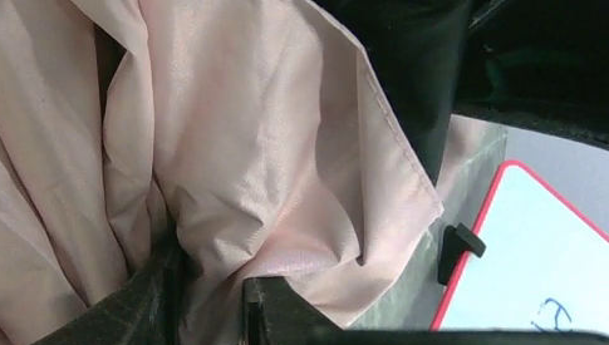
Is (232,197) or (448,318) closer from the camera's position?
(232,197)

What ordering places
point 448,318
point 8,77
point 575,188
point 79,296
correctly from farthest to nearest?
point 575,188
point 448,318
point 79,296
point 8,77

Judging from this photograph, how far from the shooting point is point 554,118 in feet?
0.362

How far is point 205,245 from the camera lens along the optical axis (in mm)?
116

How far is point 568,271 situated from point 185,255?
49.3cm

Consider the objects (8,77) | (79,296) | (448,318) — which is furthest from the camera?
(448,318)

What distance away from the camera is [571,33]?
104 millimetres

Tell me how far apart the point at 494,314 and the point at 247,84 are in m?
0.418

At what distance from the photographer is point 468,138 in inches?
20.07

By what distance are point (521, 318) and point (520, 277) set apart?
3.7 centimetres

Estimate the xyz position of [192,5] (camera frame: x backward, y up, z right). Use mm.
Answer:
(-99, 31, -21)

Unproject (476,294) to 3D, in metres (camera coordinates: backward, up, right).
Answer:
(-0.465, -0.101, 0.139)

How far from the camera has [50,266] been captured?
10.7 centimetres

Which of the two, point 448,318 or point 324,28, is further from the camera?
point 448,318

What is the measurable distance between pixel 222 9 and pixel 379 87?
0.037 metres

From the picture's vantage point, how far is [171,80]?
0.104 metres

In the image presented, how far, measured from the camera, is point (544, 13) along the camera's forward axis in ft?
0.342

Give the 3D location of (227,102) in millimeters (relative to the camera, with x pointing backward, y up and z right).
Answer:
(-105, 14, -15)

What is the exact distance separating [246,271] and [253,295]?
16 millimetres

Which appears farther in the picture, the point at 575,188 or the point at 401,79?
the point at 575,188

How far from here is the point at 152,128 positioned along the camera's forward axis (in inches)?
4.13

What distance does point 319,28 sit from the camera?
0.360 ft

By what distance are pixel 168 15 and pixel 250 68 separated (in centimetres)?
1.8
